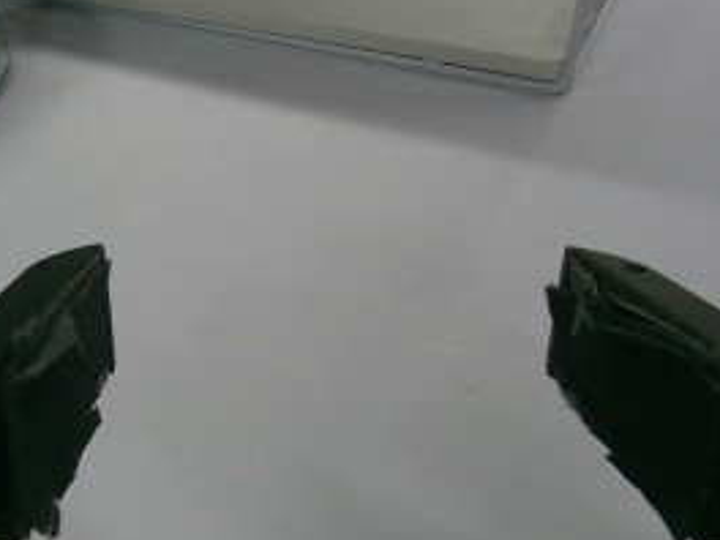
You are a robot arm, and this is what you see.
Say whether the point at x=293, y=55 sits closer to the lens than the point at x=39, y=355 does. No.
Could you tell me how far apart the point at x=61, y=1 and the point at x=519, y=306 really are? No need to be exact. ~34 centimeters.
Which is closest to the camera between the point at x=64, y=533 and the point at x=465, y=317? The point at x=64, y=533.
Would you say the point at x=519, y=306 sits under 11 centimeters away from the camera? No.
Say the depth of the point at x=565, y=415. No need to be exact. ~18 centimeters.
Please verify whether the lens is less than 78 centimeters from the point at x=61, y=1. Yes.
